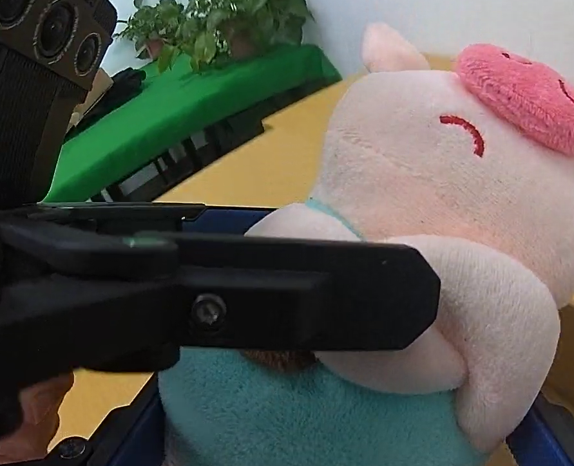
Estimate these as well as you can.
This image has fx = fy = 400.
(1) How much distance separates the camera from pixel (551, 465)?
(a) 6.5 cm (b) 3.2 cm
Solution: a
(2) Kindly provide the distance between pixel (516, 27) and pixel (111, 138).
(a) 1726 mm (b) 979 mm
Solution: b
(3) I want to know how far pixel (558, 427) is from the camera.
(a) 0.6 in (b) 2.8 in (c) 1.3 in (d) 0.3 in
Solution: b
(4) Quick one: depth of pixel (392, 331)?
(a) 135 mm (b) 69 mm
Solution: b
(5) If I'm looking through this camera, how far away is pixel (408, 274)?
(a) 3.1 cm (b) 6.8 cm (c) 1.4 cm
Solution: b
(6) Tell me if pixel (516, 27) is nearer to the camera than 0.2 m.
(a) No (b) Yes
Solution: a
